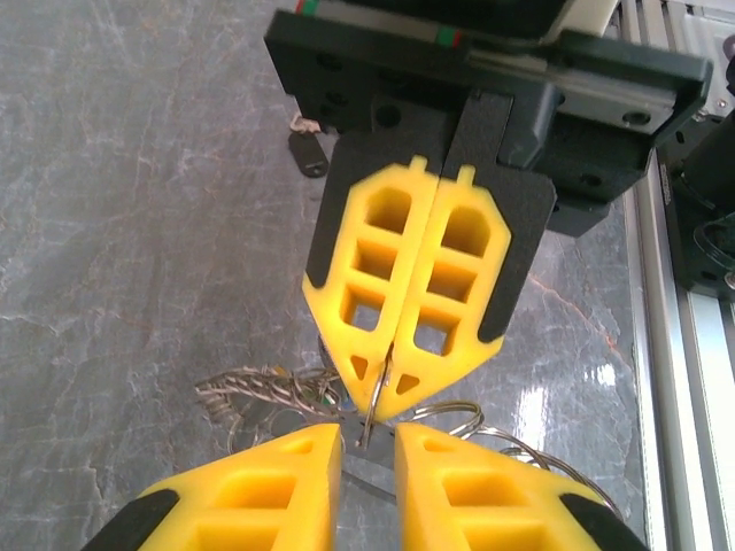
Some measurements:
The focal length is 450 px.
Question: Determine whether the dark key at (307, 152) or the surface at (448, 307) is closer to the camera.
A: the dark key at (307, 152)
B: the surface at (448, 307)
Answer: B

Question: Is the distance from the camera to the surface at (497, 210) greater than the distance to the surface at (546, 398)?
A: Yes
B: No
Answer: B

Question: How far into the scene is the surface at (298, 493), counting from the camera?
A: 0.065 m
B: 0.208 m
C: 0.373 m
D: 0.116 m
Answer: A

Question: The surface at (193, 527): less than 0.03 m from camera?
A: No
B: Yes
Answer: A

Question: What's the depth to the surface at (337, 447)?
A: 0.055 m
B: 0.087 m
C: 0.022 m
D: 0.035 m
Answer: B

